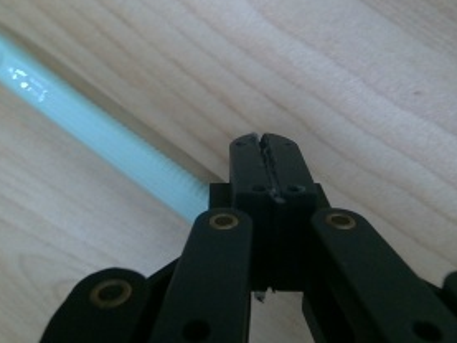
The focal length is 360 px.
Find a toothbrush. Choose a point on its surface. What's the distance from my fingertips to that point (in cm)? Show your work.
Where the fingertips would meet: pixel (260, 165), depth ≈ 11.2 cm
Toothbrush: pixel (5, 61), depth ≈ 11.4 cm
Forward = object depth - fingertip depth = 11.4 - 11.2 = 0.2 cm
Right of the fingertips ≈ -8.1 cm
Down from the fingertips ≈ -3.3 cm
Distance = √(forward² + right² + down²) = √(0.2² + (-8.1)² + (-3.3)²) = 8.7 cm
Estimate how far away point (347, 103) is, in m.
0.11
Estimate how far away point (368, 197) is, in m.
0.11
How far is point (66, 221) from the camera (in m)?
0.12
